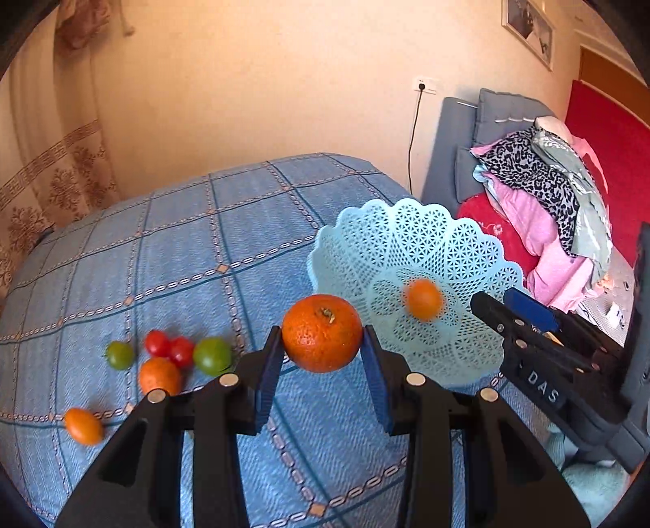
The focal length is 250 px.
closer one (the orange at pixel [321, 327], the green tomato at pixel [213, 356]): orange
